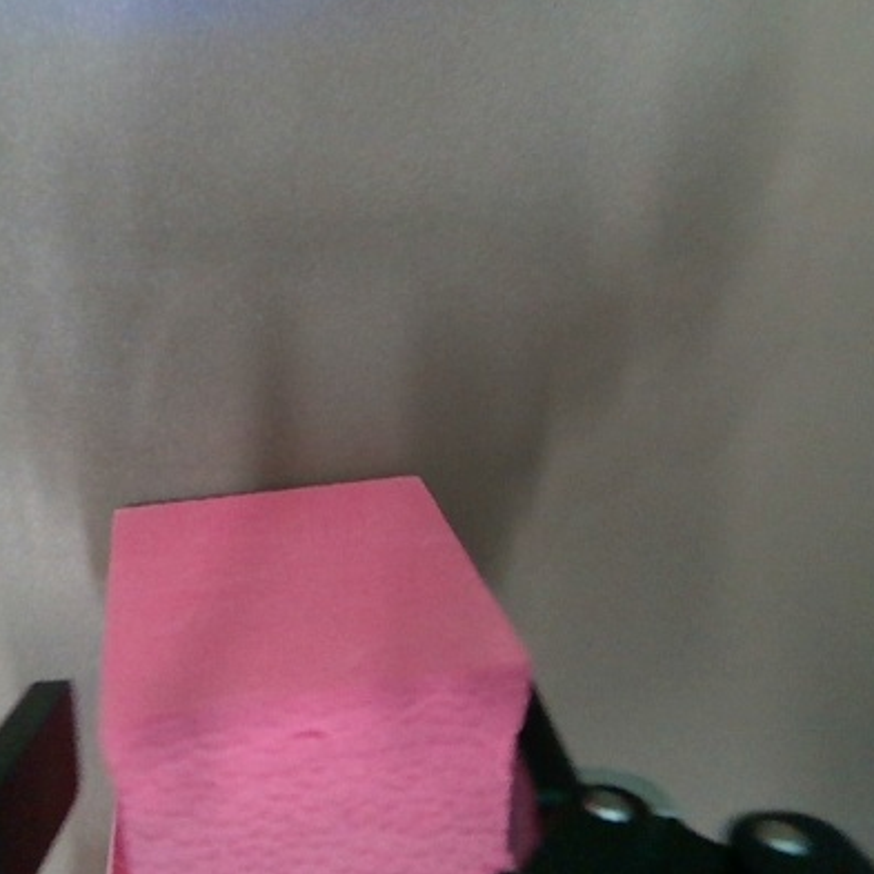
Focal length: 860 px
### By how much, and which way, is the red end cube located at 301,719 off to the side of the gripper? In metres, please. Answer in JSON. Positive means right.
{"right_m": 0.005}

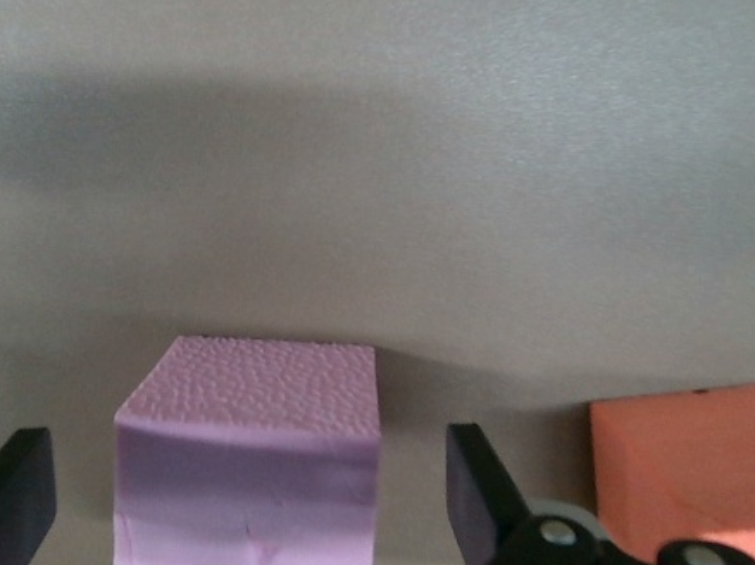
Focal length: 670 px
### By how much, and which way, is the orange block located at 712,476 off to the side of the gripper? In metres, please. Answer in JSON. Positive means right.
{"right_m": 0.111}

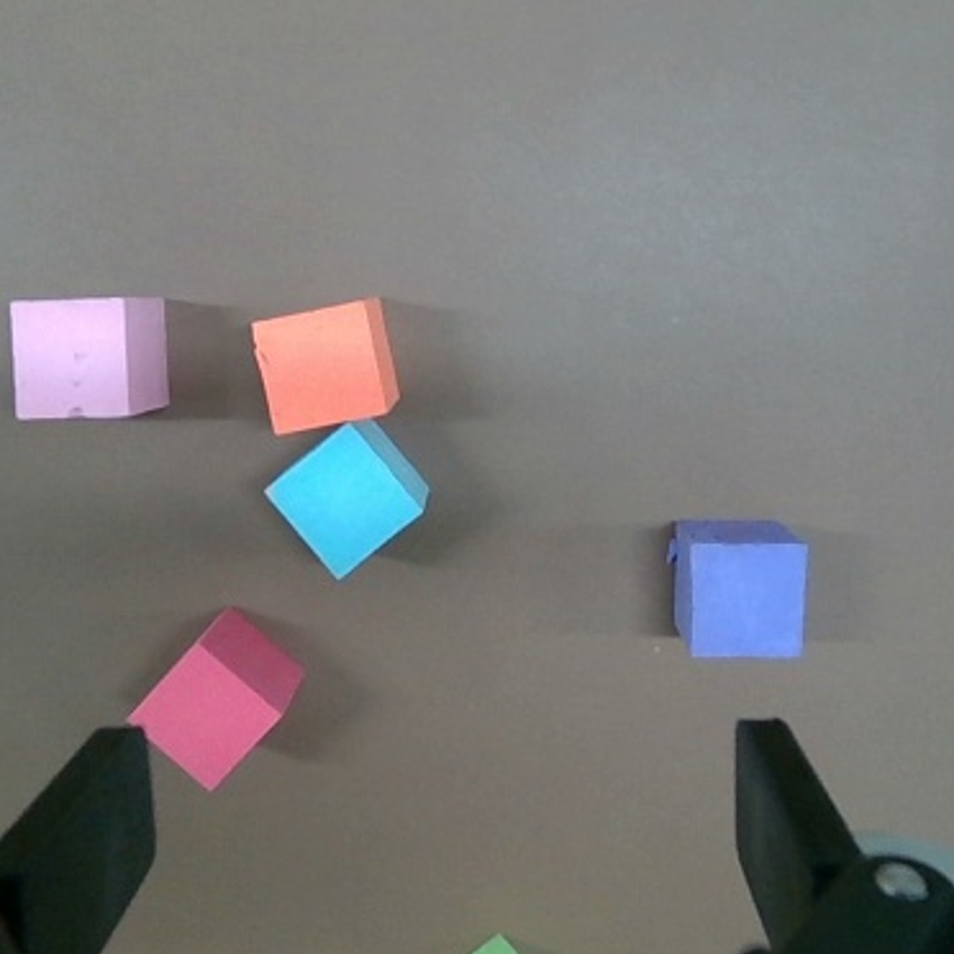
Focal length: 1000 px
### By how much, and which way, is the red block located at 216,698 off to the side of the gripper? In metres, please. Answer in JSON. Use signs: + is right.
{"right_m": -0.142}

